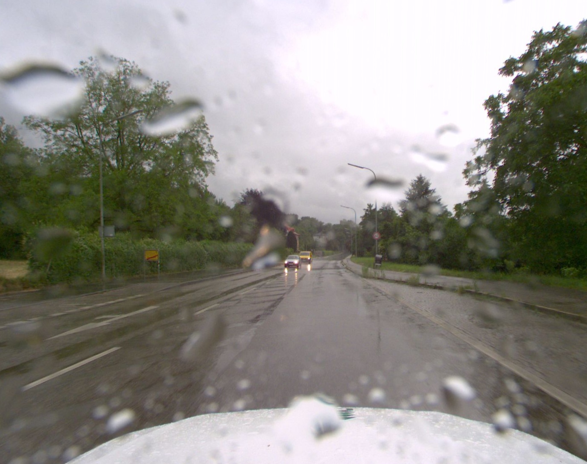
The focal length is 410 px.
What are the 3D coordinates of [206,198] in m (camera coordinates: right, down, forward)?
(-10.43, -3.94, 50.88)

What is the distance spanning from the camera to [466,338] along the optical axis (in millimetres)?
6707

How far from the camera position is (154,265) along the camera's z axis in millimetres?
28419

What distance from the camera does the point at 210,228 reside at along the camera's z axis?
42180mm

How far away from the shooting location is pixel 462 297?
13318mm

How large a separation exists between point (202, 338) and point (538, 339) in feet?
18.4

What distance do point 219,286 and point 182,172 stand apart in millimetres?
25564

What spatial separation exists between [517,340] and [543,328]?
148 cm

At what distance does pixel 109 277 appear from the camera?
2338cm

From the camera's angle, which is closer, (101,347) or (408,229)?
(101,347)

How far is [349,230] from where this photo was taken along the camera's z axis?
115ft

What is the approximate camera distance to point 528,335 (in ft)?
22.4

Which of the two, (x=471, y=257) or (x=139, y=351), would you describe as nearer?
(x=139, y=351)

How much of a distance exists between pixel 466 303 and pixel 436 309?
194 centimetres

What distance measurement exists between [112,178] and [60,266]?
72.2 feet

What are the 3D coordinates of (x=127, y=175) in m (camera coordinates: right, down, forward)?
(-14.98, -5.00, 38.63)

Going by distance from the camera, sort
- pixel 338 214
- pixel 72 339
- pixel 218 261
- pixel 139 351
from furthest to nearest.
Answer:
pixel 218 261, pixel 338 214, pixel 72 339, pixel 139 351

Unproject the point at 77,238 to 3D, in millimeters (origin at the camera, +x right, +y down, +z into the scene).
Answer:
(-10797, 374, 21355)

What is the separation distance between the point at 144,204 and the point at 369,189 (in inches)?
844

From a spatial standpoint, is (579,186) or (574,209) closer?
(579,186)

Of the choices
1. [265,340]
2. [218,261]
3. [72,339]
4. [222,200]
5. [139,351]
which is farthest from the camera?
[222,200]

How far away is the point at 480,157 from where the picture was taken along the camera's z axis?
2202 cm

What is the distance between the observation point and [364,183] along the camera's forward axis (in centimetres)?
3489
